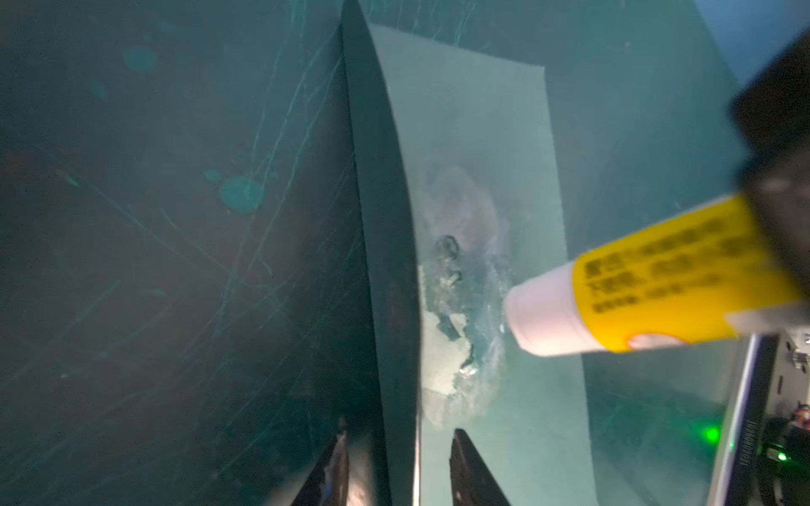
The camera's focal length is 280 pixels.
Query: Lateral shift needed to align the end effector with the green envelope at 473,131? Answer in meters. Round it.
Result: 0.03 meters right
Query: The green envelope at 473,131: still ahead of the fingertips after they advance 0.16 meters in the direction they face? (Y/N)
Result: N
Query: What up/down adjustment of the end effector, in its own frame, centers it on the green envelope at 473,131? Answer in meters. Round it.
Result: 0.08 meters up
